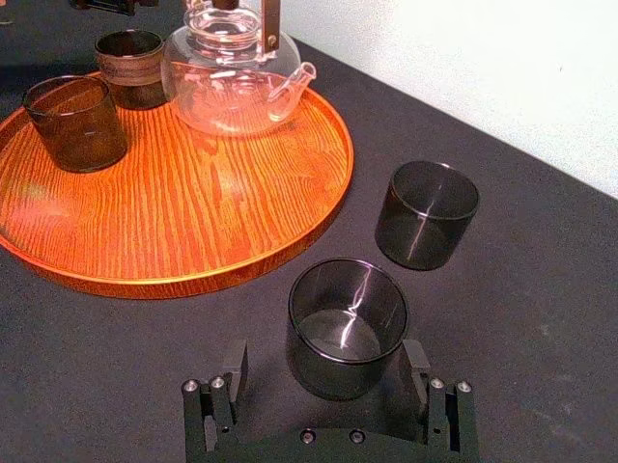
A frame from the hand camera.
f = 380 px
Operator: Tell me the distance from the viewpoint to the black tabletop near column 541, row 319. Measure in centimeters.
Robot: 27.3cm
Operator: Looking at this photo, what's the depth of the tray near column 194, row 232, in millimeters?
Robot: 300mm
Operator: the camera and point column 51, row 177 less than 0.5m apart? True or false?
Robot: true
